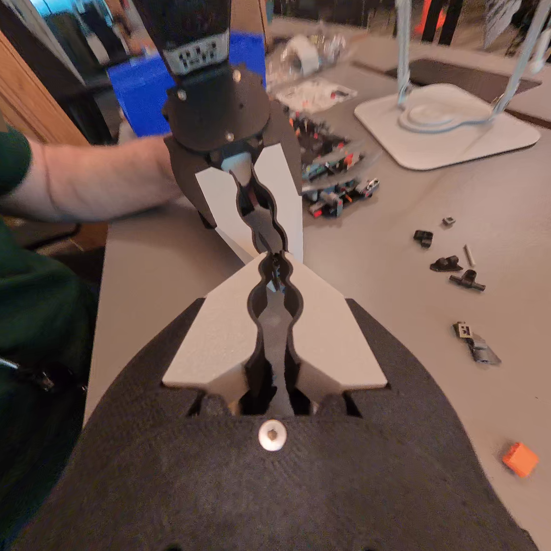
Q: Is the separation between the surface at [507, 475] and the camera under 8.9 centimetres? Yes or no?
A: no
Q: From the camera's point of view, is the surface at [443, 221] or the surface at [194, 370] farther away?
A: surface at [443, 221]
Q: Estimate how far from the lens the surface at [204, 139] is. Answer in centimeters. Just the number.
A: 16.2
